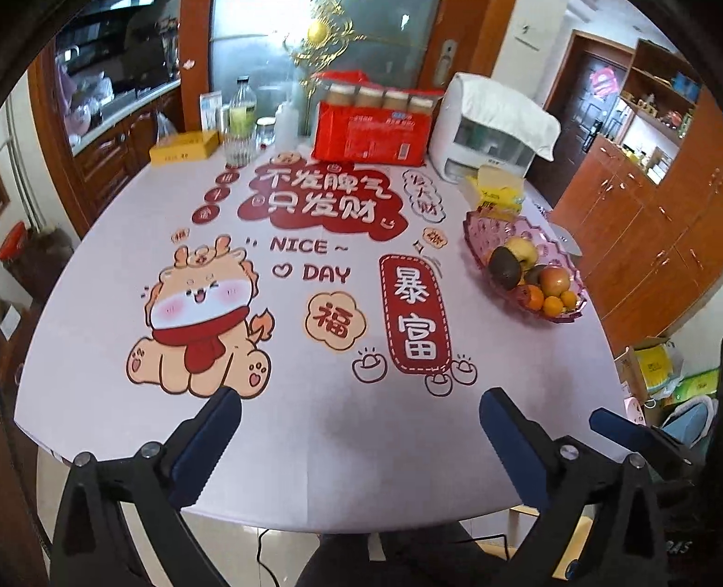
Of the pair the point at 345,488 and the point at 497,185, the one farther out is the point at 497,185.
Of the pair the point at 502,396 and the point at 465,470, the one farther out is the point at 465,470.
Of the pair the point at 485,123 and the point at 229,314, the one farther out is the point at 485,123.
The camera depth at the point at 145,309 is 33.0 cm.
